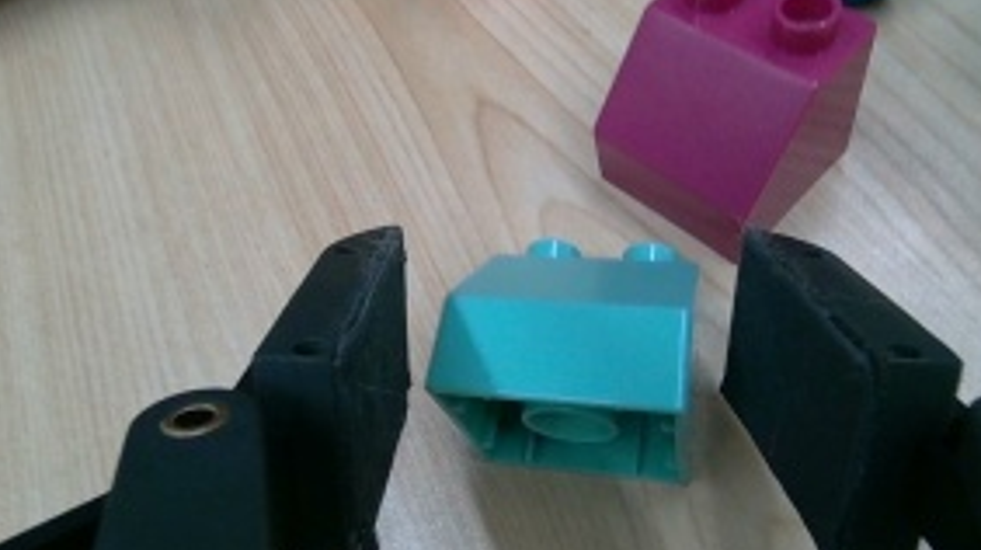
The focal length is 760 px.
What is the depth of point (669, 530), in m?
0.11
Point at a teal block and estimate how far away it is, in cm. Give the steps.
Location: (558, 363)
Edge pixels: (437, 351), (691, 363)
Size in the image = √((691 - 437)² + (363 - 351)²) = 254 px
Real size ≈ 3.1 cm
Depth = focal length · real size / size in the image = 760 · 3.1 / 254 = 9.3 cm
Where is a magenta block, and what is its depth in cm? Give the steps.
Location: (725, 127)
Edge pixels: (637, 32), (832, 159)
Size in the image = √((832 - 637)² + (159 - 32)²) = 233 px
Real size ≈ 3.9 cm
Depth = focal length · real size / size in the image = 760 · 3.9 / 233 = 12.7 cm
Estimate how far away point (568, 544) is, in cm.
11.0
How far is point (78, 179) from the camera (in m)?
0.17
